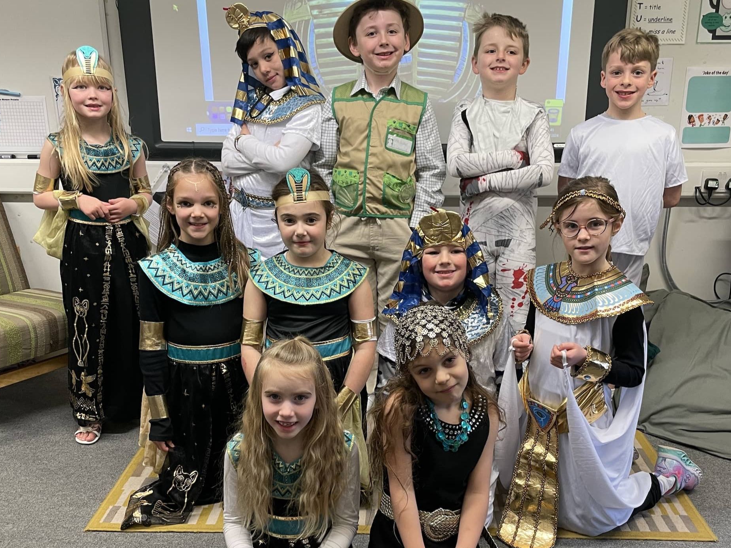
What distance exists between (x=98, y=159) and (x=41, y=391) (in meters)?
1.23

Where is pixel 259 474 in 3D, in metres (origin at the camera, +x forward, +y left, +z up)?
(1.43, 0.23, -0.43)

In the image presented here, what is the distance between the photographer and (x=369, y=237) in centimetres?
232

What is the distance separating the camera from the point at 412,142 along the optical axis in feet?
7.54

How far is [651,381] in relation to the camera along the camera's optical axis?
2.64m

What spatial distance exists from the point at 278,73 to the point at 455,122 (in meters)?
0.65

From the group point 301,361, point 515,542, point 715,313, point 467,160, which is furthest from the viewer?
point 715,313

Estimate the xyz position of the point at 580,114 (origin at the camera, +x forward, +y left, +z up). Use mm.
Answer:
(3020, -980, 724)

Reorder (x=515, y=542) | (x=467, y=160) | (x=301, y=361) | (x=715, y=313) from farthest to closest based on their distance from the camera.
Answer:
1. (x=715, y=313)
2. (x=467, y=160)
3. (x=515, y=542)
4. (x=301, y=361)

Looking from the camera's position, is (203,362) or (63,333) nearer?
(203,362)

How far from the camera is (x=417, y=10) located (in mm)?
2291

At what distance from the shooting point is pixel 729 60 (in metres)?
2.94

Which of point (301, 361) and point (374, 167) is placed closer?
point (301, 361)

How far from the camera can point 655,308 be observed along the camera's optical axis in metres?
2.92

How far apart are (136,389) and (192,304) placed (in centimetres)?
84

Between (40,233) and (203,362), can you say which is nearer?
(203,362)

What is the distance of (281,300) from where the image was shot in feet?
5.90

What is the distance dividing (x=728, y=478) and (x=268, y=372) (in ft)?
5.58

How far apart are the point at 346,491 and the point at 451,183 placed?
72.7 inches

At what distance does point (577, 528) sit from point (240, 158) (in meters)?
1.63

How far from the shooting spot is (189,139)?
314 cm

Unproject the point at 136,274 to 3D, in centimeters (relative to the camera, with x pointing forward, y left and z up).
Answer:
(242, 83, 0)

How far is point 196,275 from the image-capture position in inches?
74.6
